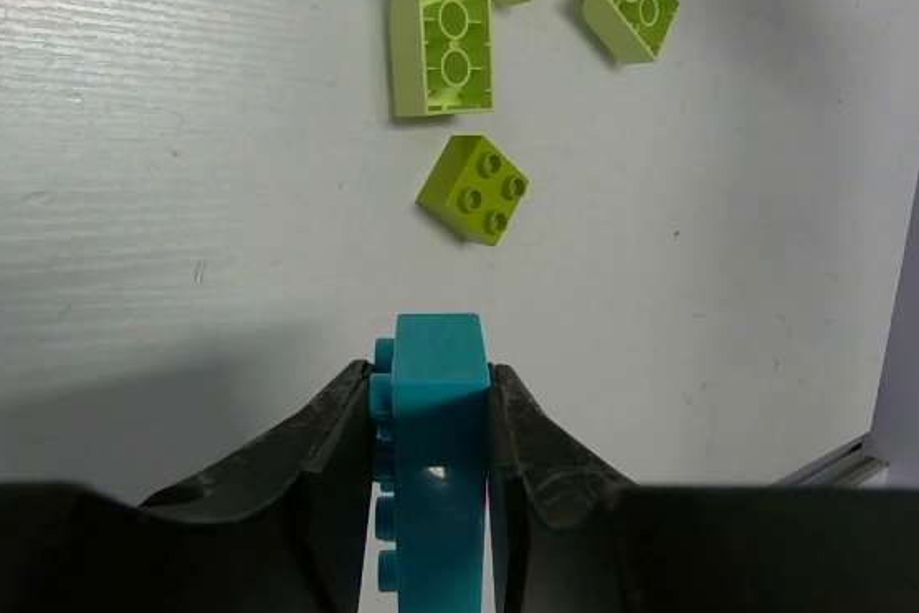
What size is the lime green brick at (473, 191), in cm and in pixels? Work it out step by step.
True size ≈ 3.6 cm
Endpoints: (452, 230), (497, 149)
Apparent size = √((497 - 452)² + (230 - 149)²) = 93 px
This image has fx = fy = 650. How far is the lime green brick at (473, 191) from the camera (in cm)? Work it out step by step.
Depth = focal length · true size / apparent size = 650 · 3.6 / 93 = 25.2 cm
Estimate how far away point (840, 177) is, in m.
0.49
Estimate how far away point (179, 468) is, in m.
0.22
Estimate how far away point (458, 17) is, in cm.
22.7
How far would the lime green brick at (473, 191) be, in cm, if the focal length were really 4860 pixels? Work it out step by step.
Depth = focal length · true size / apparent size = 4860 · 3.6 / 93 = 188.1 cm
